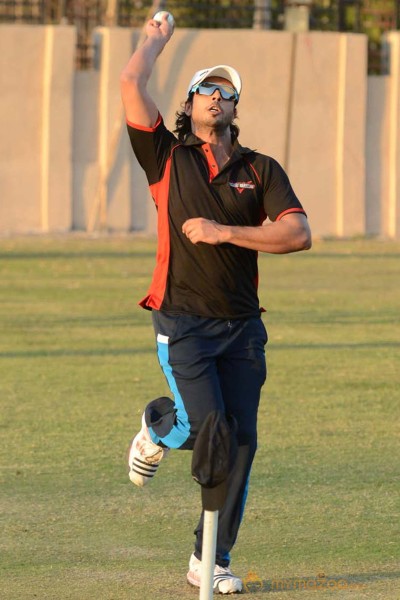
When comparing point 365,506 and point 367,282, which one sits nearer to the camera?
point 365,506

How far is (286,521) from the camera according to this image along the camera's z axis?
47.6ft

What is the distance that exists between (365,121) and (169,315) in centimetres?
4277

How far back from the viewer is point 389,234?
181 feet

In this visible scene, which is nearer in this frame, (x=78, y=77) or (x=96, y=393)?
(x=96, y=393)

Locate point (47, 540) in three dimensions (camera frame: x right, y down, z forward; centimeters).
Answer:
(-69, 109, 1370)

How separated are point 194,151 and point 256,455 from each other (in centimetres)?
564

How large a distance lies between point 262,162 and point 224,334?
713 mm

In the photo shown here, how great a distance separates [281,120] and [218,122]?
136 ft

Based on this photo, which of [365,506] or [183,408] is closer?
[183,408]

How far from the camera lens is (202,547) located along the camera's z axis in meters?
11.5

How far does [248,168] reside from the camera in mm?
12133

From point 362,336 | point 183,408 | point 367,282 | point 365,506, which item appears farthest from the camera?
point 367,282

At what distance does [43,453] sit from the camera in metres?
17.8

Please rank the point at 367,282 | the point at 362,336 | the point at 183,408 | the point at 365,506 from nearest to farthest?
the point at 183,408
the point at 365,506
the point at 362,336
the point at 367,282

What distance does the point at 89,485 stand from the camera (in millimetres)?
16094

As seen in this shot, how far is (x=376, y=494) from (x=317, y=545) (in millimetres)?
2147

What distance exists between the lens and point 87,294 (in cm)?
3525

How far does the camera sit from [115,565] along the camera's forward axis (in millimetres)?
12852

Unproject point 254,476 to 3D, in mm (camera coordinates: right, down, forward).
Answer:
(301, 975, 16625)

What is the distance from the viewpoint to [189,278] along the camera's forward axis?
12.1 meters

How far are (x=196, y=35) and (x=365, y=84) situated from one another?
3472mm

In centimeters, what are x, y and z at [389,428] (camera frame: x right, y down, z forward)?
(122, 83, 1944)
